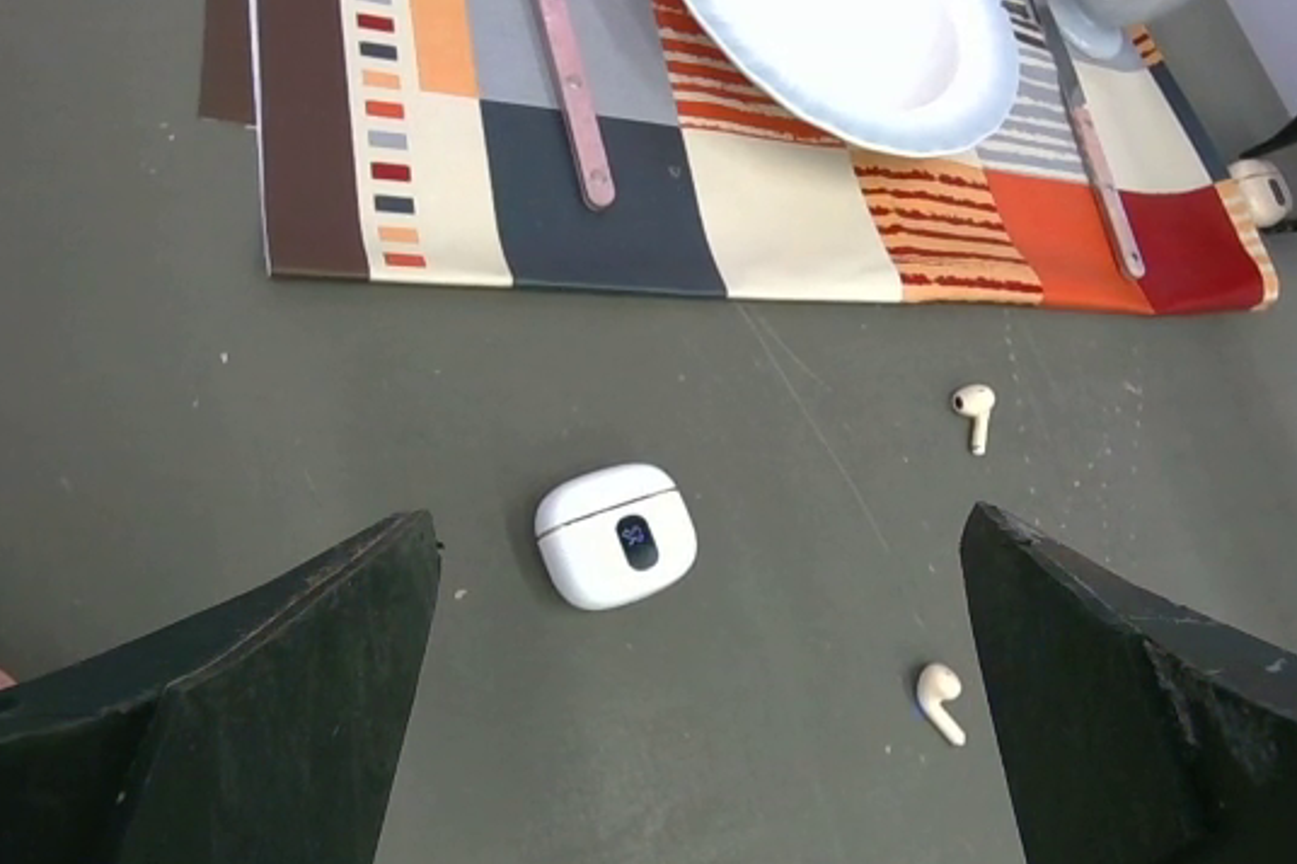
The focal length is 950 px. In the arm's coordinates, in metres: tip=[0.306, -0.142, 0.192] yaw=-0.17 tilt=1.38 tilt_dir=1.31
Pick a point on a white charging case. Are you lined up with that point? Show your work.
White charging case: at (615, 531)
Where the gripper would land, going straight down: (456, 718)
Error right in the image ≈ 0.039 m
Error up in the image ≈ 0.060 m
Image right, in the arm's axes = (cos(yaw), sin(yaw)) = (cos(-0.17), sin(-0.17)) = (0.986, -0.169)
Image up, in the arm's axes = (-sin(yaw), cos(yaw)) = (0.169, 0.986)
Move = error right × image right + error up × image up = 0.039 × (0.986, -0.169) + 0.060 × (0.169, 0.986) = (0.049, 0.053) m
Target = tip + move = (0.306, -0.142) + (0.049, 0.053) = (0.355, -0.089) m
Length of the move = √(0.049² + 0.053²) = 0.072 m
Lined up (within 0.02 m)? 0.072 ≥ 0.02, so no
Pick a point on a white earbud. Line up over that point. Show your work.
White earbud: at (971, 400)
Where the gripper would land, going straight down: (456, 718)
Error right in the image ≈ 0.210 m
Error up in the image ≈ 0.155 m
Image right, in the arm's axes = (cos(yaw), sin(yaw)) = (cos(-0.17), sin(-0.17)) = (0.986, -0.169)
Image up, in the arm's axes = (-sin(yaw), cos(yaw)) = (0.169, 0.986)
Move = error right × image right + error up × image up = 0.210 × (0.986, -0.169) + 0.155 × (0.169, 0.986) = (0.233, 0.117) m
Target = tip + move = (0.306, -0.142) + (0.233, 0.117) = (0.539, -0.025) m
Length of the move = √(0.233² + 0.117²) = 0.261 m
Lined up before moving (within 0.02 m)? 0.261 ≥ 0.02, so no
